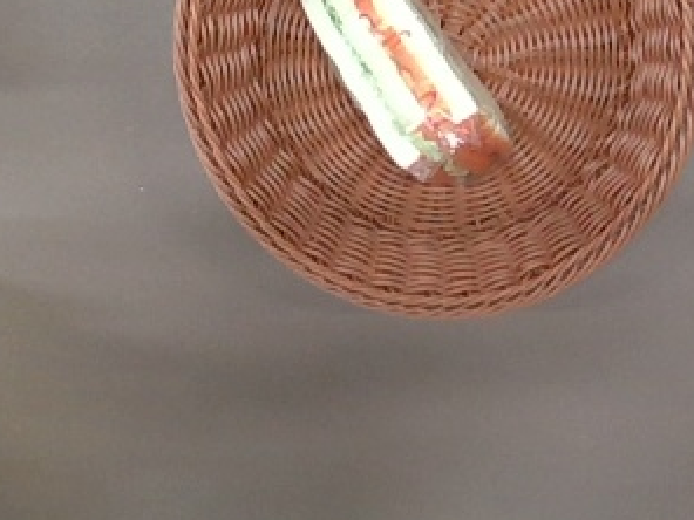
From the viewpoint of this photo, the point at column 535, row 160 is 550 mm away.
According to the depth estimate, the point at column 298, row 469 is 651 mm from the camera.
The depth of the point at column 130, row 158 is 603 mm.
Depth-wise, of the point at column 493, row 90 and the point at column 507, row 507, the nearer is the point at column 493, row 90.
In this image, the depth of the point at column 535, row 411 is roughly 612 mm.
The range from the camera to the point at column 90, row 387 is 656 mm.
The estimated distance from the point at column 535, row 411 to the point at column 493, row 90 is 222 mm.
